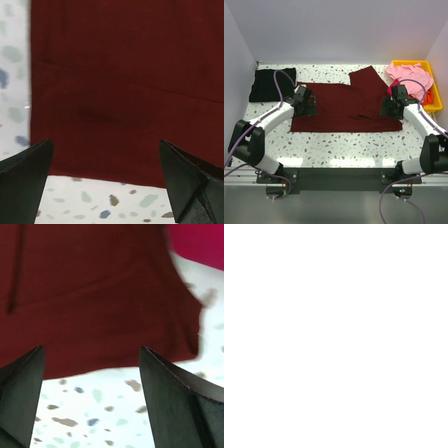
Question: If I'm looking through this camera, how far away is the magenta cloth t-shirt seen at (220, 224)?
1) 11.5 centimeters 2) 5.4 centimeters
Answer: 1

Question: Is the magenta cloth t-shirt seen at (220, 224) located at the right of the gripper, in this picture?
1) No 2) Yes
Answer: 2

